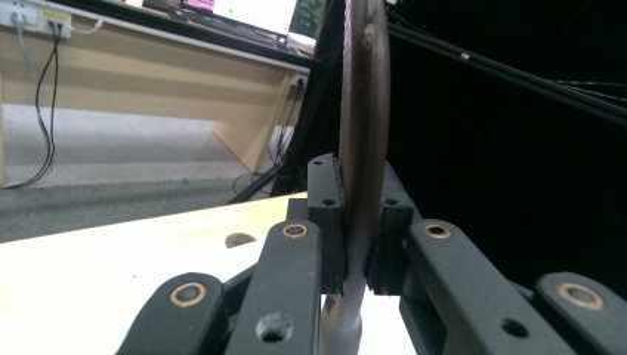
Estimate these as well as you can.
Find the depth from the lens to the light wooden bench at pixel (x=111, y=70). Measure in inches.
48.9 in
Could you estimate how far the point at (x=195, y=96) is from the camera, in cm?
152.3 cm
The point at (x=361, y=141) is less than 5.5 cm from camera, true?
No
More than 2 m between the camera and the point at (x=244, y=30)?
No
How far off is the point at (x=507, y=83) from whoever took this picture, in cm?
100.2 cm
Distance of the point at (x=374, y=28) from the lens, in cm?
6.6 cm
